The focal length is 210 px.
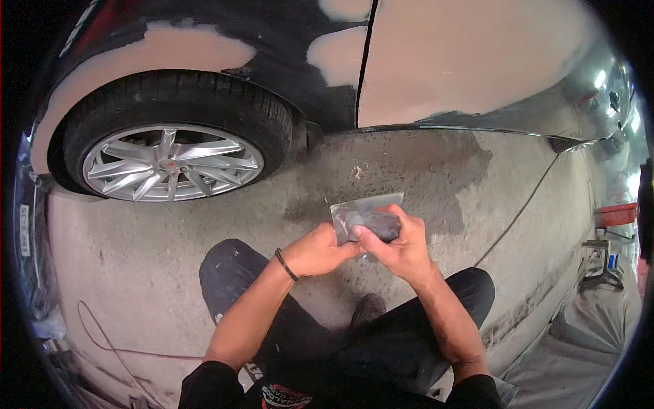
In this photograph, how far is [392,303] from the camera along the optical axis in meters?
0.705

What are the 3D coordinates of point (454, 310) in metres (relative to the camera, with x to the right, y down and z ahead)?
(0.191, 0.163, 0.283)

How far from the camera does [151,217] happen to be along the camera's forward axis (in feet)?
1.913

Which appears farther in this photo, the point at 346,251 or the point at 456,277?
the point at 456,277

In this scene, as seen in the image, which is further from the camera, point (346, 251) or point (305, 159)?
point (305, 159)

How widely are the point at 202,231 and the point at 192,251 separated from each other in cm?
9.4

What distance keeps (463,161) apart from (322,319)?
901 mm

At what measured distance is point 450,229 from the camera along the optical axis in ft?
2.594

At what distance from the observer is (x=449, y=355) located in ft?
0.902

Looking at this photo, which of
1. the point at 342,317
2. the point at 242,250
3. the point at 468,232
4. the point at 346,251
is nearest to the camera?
the point at 346,251

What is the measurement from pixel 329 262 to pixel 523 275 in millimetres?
1348

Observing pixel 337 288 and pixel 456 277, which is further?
pixel 337 288

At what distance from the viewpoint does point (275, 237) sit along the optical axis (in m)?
0.680

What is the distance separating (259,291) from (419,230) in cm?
25.0

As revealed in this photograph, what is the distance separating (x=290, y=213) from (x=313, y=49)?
565 millimetres

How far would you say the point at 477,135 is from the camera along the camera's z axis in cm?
87.3

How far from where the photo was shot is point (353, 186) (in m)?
0.735

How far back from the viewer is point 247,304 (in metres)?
0.279

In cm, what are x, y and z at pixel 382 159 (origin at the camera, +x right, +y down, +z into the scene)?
(16.5, -19.8, 76.6)

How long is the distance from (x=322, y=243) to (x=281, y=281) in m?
0.084

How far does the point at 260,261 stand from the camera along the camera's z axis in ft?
1.257

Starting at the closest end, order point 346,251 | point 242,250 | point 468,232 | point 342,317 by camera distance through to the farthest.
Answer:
point 346,251 < point 242,250 < point 342,317 < point 468,232

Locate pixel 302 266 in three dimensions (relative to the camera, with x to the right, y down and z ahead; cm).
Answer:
(-5.3, 8.0, 30.1)
